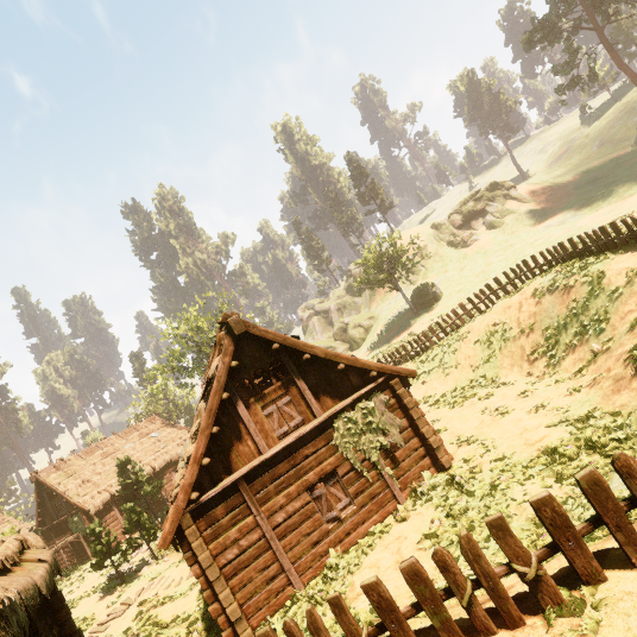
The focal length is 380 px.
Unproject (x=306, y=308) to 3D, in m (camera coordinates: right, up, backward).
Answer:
(-2.74, 1.89, -77.59)

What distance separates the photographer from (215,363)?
38.3 feet

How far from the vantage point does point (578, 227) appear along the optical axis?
36967 millimetres

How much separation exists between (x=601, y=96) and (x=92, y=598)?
112951mm

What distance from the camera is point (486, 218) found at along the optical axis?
53673mm

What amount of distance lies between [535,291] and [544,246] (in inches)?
906

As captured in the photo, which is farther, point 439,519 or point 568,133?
point 568,133

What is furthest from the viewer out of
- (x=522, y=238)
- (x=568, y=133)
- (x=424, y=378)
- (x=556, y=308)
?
(x=568, y=133)

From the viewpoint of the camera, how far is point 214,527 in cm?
1019

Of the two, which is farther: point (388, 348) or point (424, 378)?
point (388, 348)

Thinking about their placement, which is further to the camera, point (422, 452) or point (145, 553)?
point (145, 553)

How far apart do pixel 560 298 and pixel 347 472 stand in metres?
12.4

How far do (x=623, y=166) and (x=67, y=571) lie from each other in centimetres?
6812

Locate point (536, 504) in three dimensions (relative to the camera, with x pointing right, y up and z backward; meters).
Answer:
(2.69, -2.32, -4.82)

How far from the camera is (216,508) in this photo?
1035 centimetres

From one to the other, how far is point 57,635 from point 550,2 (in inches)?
2433

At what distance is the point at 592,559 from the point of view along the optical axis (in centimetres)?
476

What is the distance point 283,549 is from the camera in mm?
10601

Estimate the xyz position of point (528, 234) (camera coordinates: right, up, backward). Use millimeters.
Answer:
(23516, 9334, -44814)

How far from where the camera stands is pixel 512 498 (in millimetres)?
9448

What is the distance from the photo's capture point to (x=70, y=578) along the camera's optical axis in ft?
79.1

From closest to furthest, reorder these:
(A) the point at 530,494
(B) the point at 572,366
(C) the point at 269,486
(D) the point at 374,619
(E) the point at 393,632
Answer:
(E) the point at 393,632 < (D) the point at 374,619 < (A) the point at 530,494 < (C) the point at 269,486 < (B) the point at 572,366

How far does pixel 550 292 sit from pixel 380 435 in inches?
443
